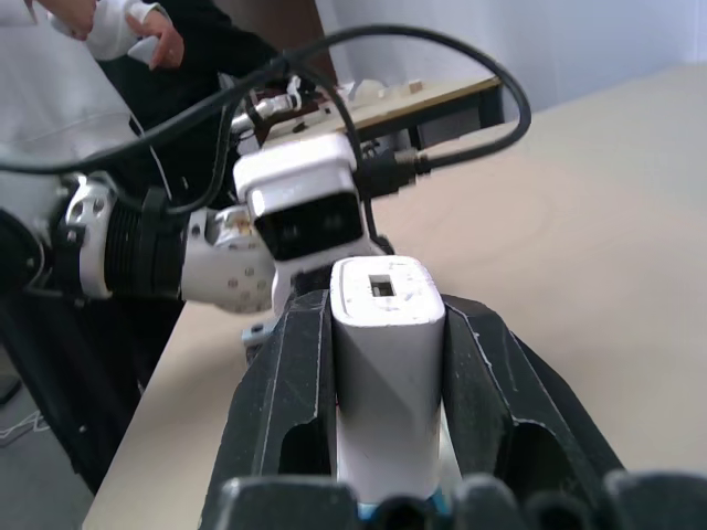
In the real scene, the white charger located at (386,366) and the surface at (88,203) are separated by 0.220 m, point to point.
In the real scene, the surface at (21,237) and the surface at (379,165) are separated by 0.189 m, point to point.
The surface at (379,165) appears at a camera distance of 0.219 m.
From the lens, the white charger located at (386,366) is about 0.082 m away.
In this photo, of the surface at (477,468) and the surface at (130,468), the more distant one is the surface at (130,468).
